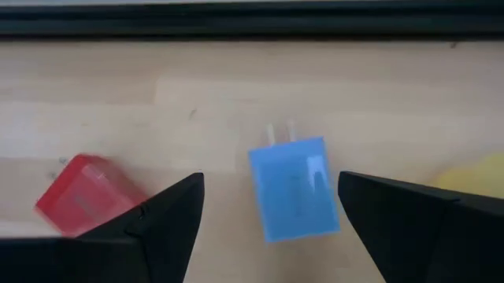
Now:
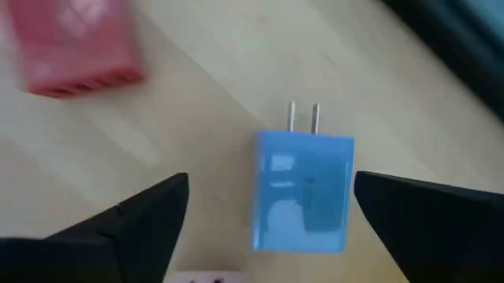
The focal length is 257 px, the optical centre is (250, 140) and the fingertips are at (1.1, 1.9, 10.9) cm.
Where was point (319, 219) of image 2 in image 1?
[310, 207]
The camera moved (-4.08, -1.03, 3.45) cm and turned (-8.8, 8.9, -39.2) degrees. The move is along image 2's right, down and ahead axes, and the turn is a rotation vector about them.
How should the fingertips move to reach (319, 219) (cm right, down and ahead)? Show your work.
Match in image 1: (310, 207)
Lens distortion: small
Corrected for the turn = (310, 207) rotated by (8.8, -8.9, 39.2) degrees = (230, 177)
Parallax in x = 230 - 319 = -89 px
Pixels from centre = 230 - 250 = -20 px
Depth = (focal length * move right - pixels from centre * move ahead) / parallax = (257 * (-4.08) - (-20) * 3.45) / (-89) = (-1048.56 - (-69)) / (-89) = -979.56 / (-89) = 11.0 cm
Right of the camera = (x - centre x) * depth / focal length = (319 - 250) * 11.0 / 257 = 3.0 cm
Down from the camera = (y - centre y) * depth / focal length = (219 - 140) * 11.0 / 257 = 3.4 cm
From the fingertips = (right, down, depth) - fingertips = (3.0, 3.4, 11.0) - (1.1, 1.9, 10.9) = (1.9, 1.5, 0.1) cm
Between the fingers? maybe
